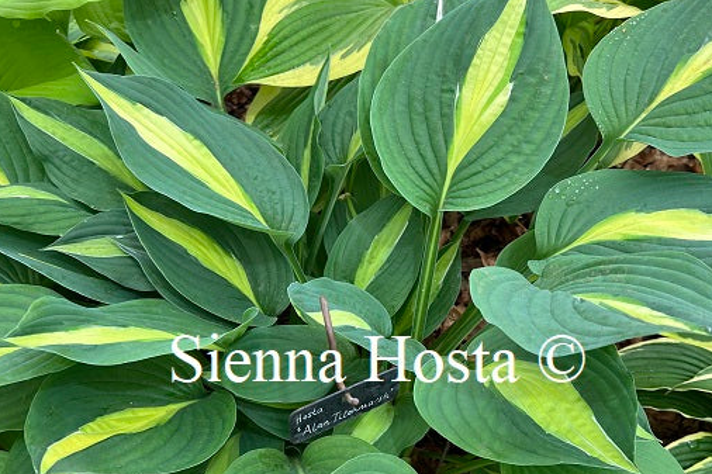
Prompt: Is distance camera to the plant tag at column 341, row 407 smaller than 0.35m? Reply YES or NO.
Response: NO

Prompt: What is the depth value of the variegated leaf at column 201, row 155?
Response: roughly 80.0cm

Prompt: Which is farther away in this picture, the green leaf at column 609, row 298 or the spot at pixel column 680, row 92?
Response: the spot at pixel column 680, row 92

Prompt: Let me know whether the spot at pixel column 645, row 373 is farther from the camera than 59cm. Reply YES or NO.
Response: YES

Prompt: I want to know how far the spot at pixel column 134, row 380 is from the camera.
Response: roughly 79.5cm

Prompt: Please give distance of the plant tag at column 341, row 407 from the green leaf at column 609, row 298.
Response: roughly 19.2cm

